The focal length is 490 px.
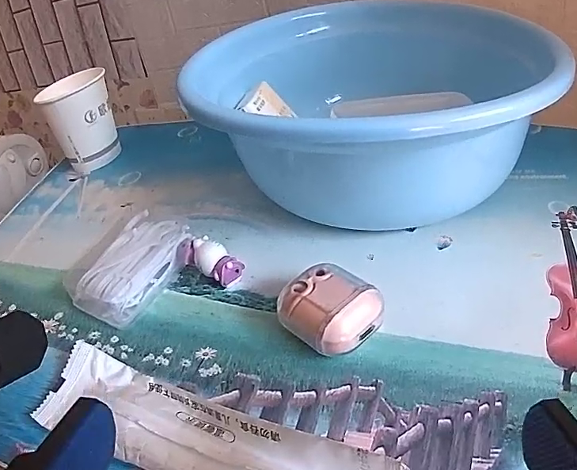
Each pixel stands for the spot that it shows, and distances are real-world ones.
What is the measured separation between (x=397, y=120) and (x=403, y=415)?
12.9 centimetres

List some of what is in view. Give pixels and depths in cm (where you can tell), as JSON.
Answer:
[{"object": "white paper cup", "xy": [83, 119], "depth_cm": 40.8}, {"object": "small purple-and-white toy", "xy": [214, 261], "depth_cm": 27.7}, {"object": "long white wrapper", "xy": [237, 452], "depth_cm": 18.2}, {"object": "pink earbud case", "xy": [330, 309], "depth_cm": 21.8}, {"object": "light blue basin", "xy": [373, 111]}]

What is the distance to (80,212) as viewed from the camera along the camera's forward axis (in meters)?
0.385

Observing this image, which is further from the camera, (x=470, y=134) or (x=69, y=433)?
(x=470, y=134)

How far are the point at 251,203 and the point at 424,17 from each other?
21.9cm

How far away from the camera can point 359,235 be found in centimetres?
29.7

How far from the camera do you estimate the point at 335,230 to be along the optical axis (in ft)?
0.995

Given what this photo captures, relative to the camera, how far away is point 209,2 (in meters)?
0.815

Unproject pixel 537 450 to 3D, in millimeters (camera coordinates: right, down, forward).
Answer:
(56, 48, 91)

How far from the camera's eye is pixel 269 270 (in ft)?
0.940

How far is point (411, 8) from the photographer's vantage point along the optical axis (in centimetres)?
37.9

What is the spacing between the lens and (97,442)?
3.70 inches

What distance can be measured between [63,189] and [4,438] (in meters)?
0.266

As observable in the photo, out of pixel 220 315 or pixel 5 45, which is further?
pixel 5 45

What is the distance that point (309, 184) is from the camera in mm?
265

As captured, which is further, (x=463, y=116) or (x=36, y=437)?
(x=36, y=437)

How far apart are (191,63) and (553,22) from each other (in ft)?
2.021

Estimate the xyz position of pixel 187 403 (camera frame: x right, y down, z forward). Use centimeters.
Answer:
(-4.7, 7.6, 20.9)
